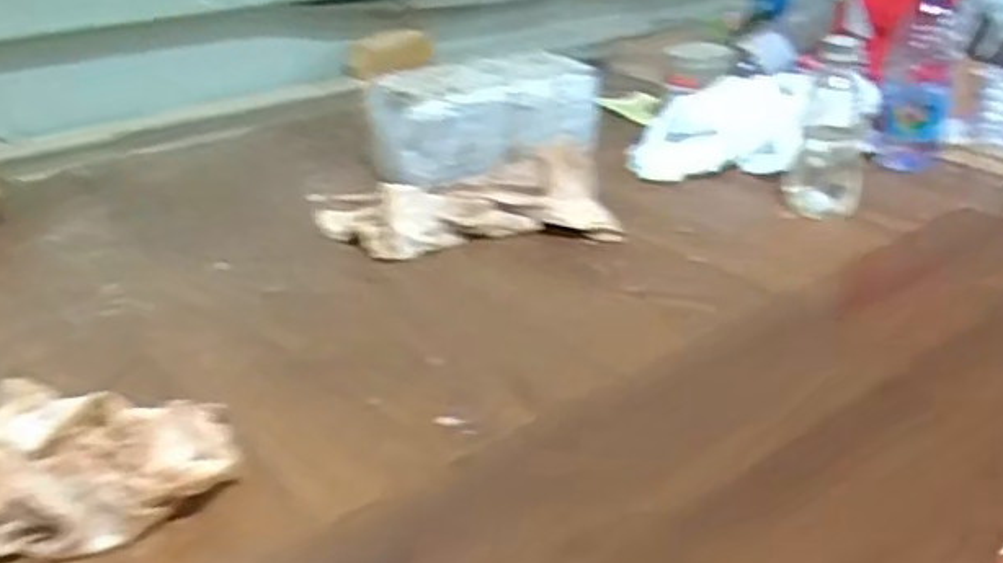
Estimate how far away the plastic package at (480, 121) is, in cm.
101.9
